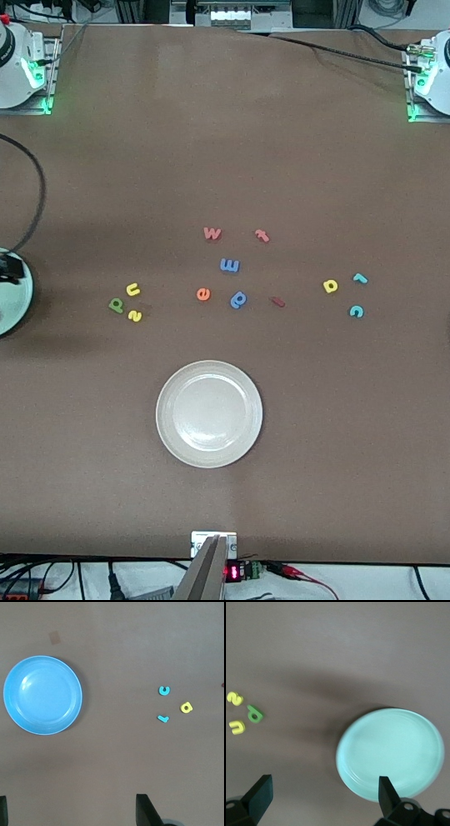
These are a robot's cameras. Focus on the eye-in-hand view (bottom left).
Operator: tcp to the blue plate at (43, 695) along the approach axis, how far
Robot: Around 15.9 inches.
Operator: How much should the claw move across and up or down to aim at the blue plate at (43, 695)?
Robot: Left by 4.0 inches / up by 3.3 inches.
